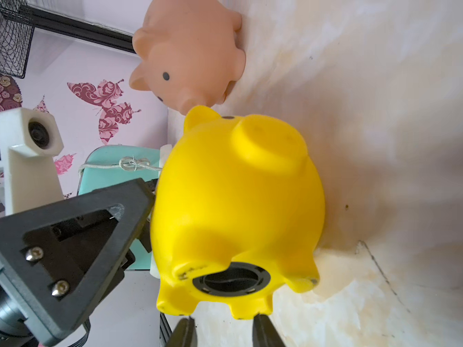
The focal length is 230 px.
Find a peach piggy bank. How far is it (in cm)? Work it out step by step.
Position in the image: (191, 56)
Edge pixels: (140, 57), (245, 57)
Span in pixels = 245 − 140 = 105 px
True span ≈ 10.7 cm
Distance from the camera = focal length × true span / span in pixels = 230 × 10.7 / 105 = 23.4 cm
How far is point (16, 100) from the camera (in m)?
0.572
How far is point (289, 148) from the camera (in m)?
0.108
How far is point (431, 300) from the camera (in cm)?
9.7
